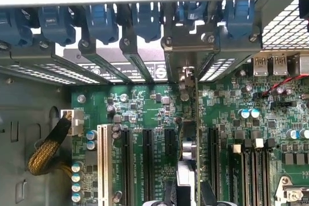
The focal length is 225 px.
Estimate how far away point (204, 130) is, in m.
0.214
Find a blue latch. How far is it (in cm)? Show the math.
Pixel: (100, 24)
Opposite edges: (87, 26), (116, 21)
Size in the image = √((116 − 87)² + (26 − 21)²) = 29 px
True size ≈ 1.2 cm
Depth = focal length × true size ÷ size in the image = 225 × 1.2 ÷ 29 = 9.3 cm
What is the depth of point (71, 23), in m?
0.103
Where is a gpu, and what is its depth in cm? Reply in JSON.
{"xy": [191, 152], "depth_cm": 15.9}
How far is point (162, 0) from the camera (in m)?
0.068
